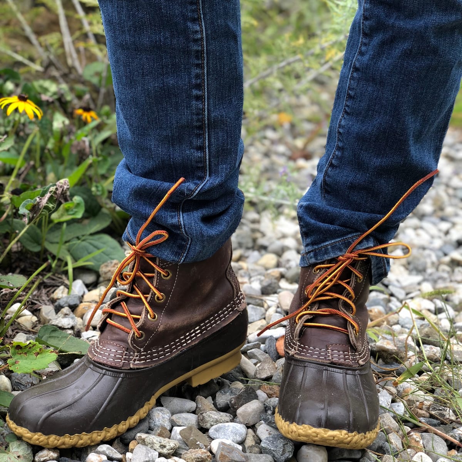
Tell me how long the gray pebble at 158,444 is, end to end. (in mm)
Around 46 millimeters long.
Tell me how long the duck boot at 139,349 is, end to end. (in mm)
Around 301 millimeters long.
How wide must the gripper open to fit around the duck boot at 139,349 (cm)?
Something like 12.5 centimeters.
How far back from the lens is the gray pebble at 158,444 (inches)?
About 33.0 inches.
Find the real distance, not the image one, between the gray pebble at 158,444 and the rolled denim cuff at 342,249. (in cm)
About 29.8 centimeters.
